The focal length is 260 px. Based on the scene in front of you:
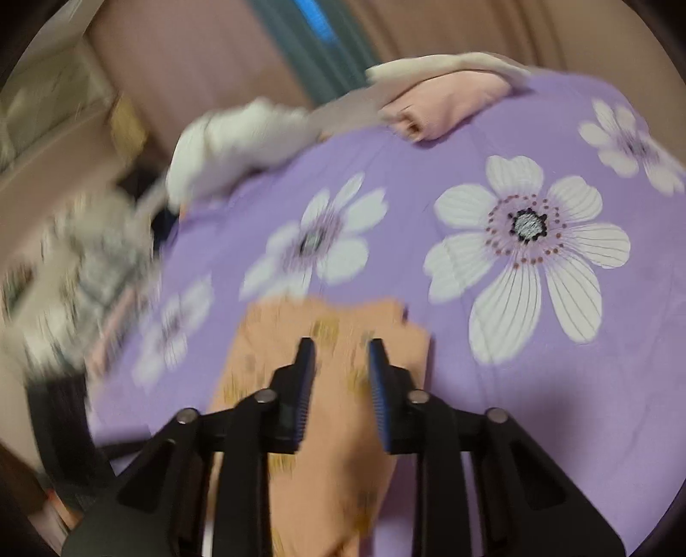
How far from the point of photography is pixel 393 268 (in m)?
0.264

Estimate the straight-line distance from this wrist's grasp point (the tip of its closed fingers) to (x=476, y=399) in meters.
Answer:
0.096

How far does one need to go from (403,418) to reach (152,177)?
1711 mm

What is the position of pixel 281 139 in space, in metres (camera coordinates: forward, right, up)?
(0.441, -0.120, 0.270)

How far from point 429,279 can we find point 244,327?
19.5 centimetres

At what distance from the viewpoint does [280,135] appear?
433mm

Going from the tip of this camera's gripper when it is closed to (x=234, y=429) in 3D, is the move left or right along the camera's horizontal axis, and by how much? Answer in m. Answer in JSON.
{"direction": "left", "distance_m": 0.032}

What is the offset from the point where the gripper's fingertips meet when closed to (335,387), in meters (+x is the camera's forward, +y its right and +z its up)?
(0.052, -0.007, -0.041)

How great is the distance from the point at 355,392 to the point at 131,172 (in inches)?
69.59

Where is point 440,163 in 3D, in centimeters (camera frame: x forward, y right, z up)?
(31.8, 13.1, 16.0)

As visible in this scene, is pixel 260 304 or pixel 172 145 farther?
pixel 172 145

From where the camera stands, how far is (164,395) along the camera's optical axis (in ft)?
0.991

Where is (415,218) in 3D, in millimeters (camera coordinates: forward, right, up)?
(294, 83, 73)

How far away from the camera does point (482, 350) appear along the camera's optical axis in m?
0.164

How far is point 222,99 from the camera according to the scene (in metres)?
1.033

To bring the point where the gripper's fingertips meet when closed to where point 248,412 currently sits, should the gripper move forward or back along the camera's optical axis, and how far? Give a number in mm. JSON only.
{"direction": "back", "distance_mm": 60}

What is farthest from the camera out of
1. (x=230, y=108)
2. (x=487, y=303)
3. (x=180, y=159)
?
(x=230, y=108)

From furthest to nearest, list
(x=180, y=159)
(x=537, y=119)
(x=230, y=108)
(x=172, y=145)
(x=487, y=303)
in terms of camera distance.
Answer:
(x=172, y=145), (x=230, y=108), (x=180, y=159), (x=537, y=119), (x=487, y=303)

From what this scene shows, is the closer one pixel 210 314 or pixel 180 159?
pixel 210 314

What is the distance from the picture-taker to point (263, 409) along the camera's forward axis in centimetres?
7.1

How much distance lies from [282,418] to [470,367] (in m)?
0.139

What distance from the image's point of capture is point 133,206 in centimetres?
101.8

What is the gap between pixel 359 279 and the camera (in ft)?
0.919

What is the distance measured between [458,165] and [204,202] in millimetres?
586

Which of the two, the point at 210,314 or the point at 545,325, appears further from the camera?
the point at 210,314

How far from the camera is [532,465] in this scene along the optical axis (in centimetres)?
4.4

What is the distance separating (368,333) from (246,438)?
0.151 m
